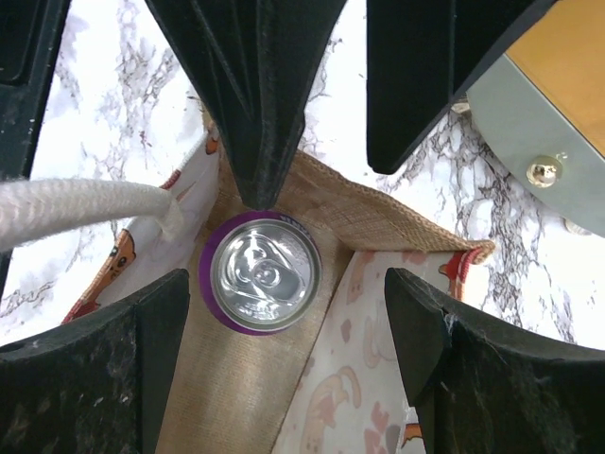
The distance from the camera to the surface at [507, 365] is 2.6 in.
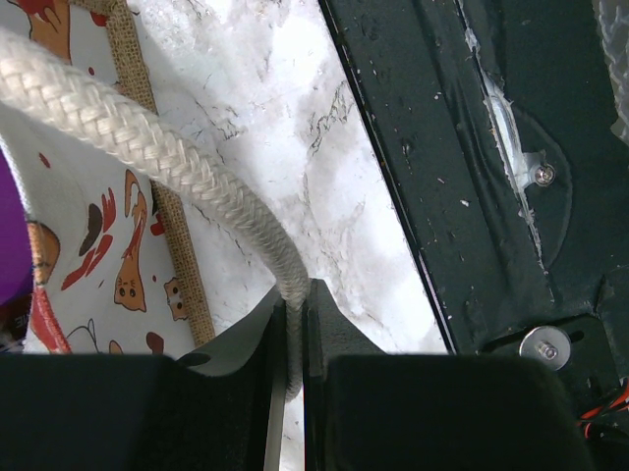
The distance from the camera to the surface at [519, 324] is 8.9 in.
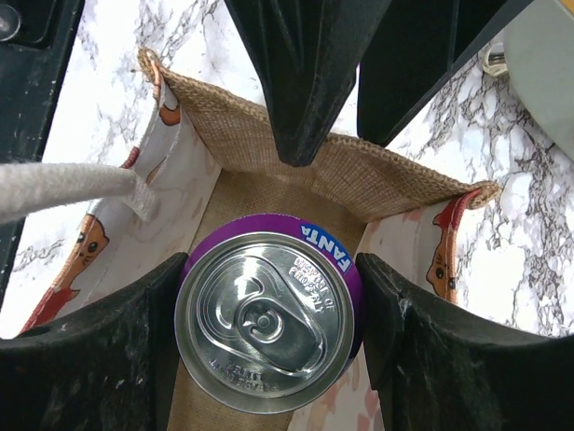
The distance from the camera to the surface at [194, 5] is 11.5 in.
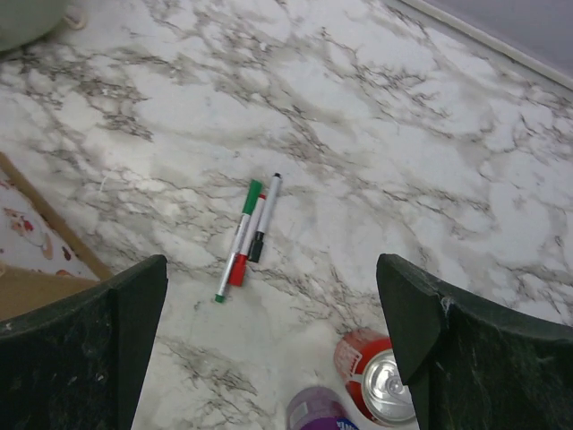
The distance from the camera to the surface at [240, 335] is 14.7 in.
